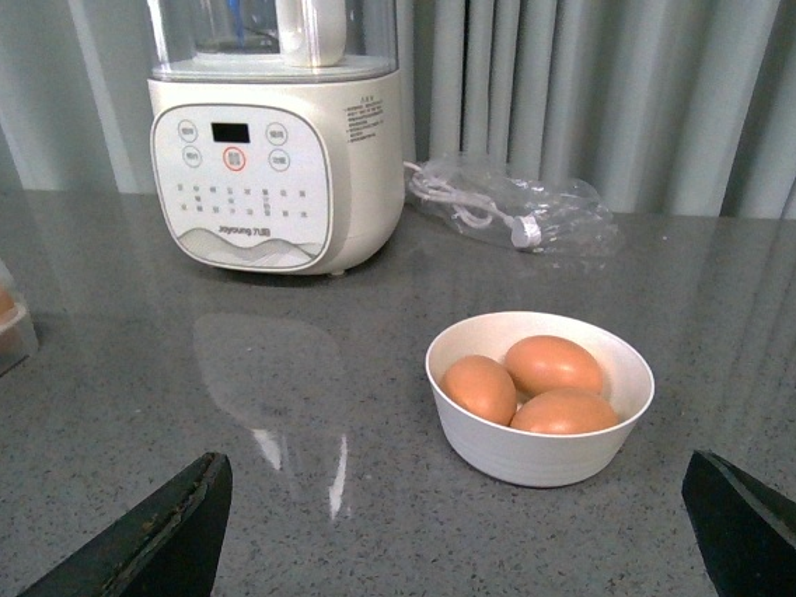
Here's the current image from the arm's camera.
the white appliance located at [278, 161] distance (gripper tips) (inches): 15
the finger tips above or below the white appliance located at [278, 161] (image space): below
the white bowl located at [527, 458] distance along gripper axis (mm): 124
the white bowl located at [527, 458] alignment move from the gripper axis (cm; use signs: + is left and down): -5, 11
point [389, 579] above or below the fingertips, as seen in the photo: below
